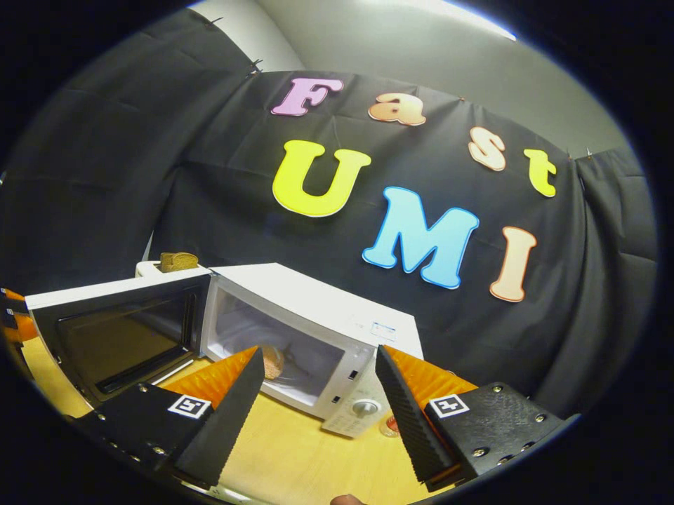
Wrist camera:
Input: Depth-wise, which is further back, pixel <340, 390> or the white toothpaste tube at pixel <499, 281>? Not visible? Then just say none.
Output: none
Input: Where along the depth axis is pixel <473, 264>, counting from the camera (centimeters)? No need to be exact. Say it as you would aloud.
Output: sixty-seven centimetres
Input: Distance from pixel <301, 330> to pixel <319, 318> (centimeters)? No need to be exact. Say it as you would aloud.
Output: four centimetres
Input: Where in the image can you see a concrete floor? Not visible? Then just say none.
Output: none
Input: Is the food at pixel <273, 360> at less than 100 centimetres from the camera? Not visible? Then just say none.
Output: yes
